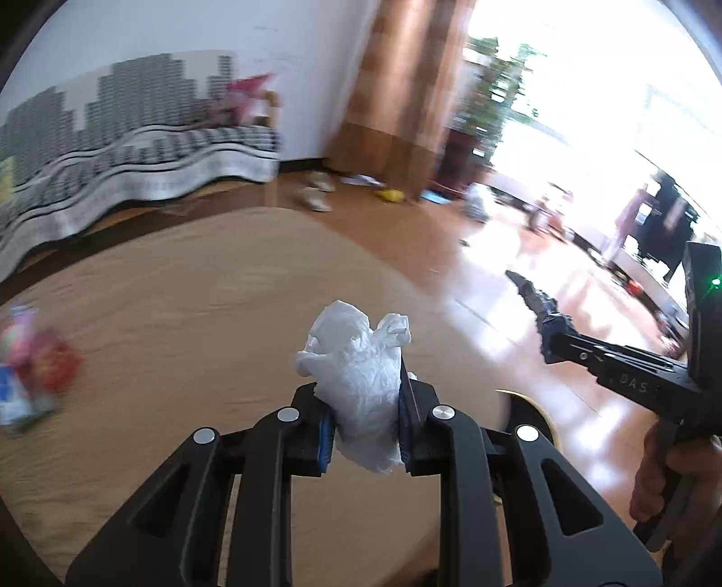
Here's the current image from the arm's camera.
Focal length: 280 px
Depth estimate for the surface at x=409, y=229, please.

About 1.51 m

Which is closer to where the photo was taken from, the surface at x=457, y=352 or the surface at x=408, y=156?

The surface at x=457, y=352

The surface at x=264, y=145 is how far from the camera?

About 0.93 m

which one is more distant the surface at x=432, y=127 or the surface at x=292, y=151

The surface at x=292, y=151

How far from the camera would you say the surface at x=186, y=158 is?

About 0.72 m

Determine the distance from the surface at x=457, y=352 to the surface at x=409, y=229.

About 1.30 m

